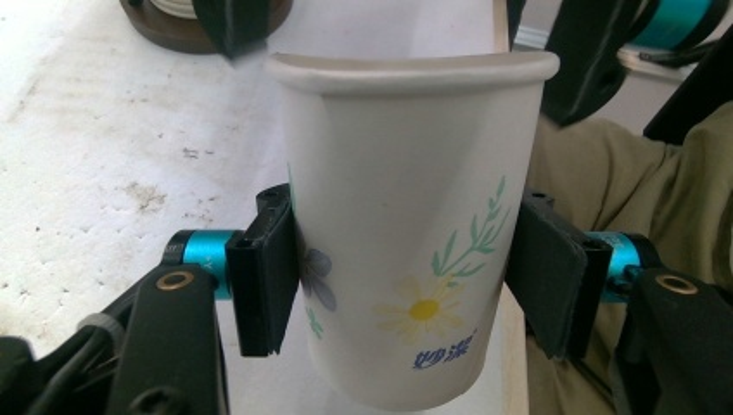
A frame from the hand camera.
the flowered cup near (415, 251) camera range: 72 millimetres
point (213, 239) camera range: 79 millimetres
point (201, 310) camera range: 60 millimetres
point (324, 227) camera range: 77 millimetres
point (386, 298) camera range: 77 millimetres
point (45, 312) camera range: 159 millimetres
